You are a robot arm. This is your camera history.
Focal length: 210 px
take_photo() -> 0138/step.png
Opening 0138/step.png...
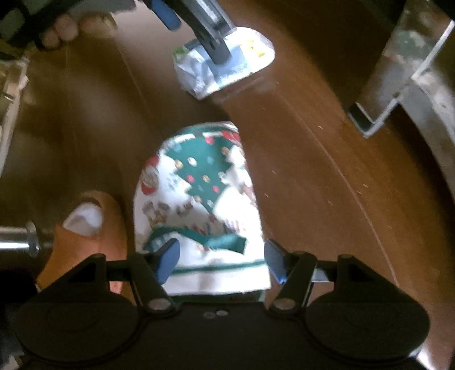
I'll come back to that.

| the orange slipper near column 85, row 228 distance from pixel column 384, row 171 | 33 centimeters |
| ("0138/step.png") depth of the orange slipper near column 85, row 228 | 20 centimeters |
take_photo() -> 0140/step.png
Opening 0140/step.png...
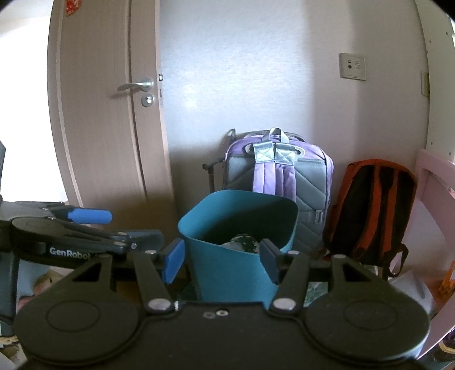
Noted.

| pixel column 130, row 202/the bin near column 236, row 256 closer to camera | the bin near column 236, row 256 |
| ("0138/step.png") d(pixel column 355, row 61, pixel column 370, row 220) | 20 centimeters |
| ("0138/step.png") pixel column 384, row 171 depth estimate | 18 centimeters |
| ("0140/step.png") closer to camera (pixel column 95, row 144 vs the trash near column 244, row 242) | the trash near column 244, row 242 |
